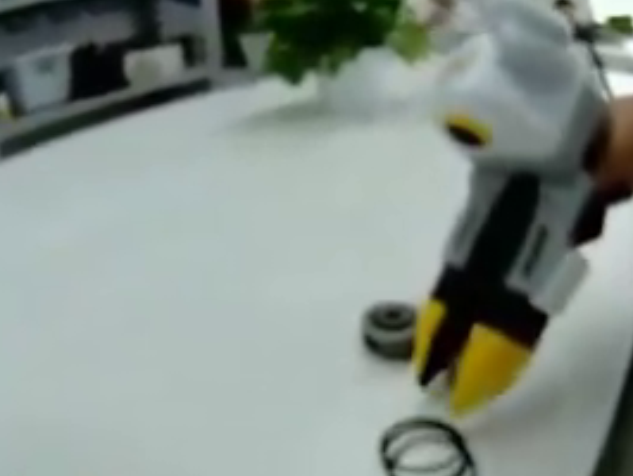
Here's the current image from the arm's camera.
Which is the closer of the two, pixel (270, 346) or pixel (496, 365)?
Pixel (496, 365)
What depth would a depth sensor at the camera report for pixel (322, 113)? Roughly is fine.
983 millimeters
Measure how far pixel (496, 365) and pixel (508, 379) are from each other. Roughly is fine.
10 millimeters
Which of pixel (522, 415) and pixel (534, 86) is at the front, depth-wise?
Pixel (534, 86)
